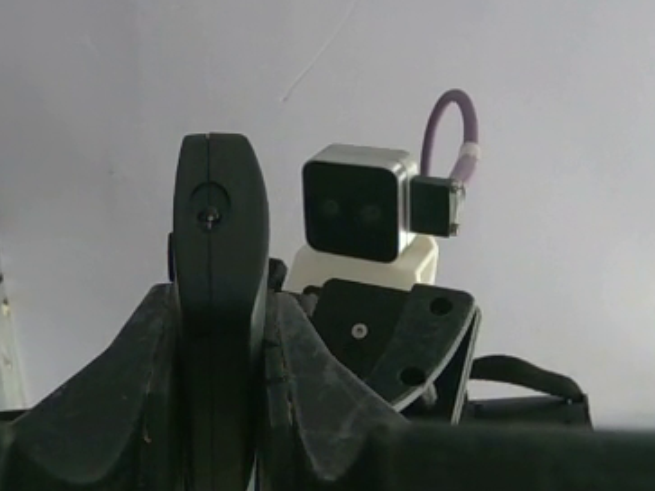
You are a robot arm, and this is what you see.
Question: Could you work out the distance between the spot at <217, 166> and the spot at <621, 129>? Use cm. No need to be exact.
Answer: around 77 centimetres

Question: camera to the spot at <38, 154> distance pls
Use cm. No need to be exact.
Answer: around 73 centimetres

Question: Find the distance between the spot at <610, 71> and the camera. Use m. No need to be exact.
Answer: around 0.78 metres

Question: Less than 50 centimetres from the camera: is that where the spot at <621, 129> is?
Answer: no

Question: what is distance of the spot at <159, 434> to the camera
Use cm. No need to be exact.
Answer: around 9 centimetres

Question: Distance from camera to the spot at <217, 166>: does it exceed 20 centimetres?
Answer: no

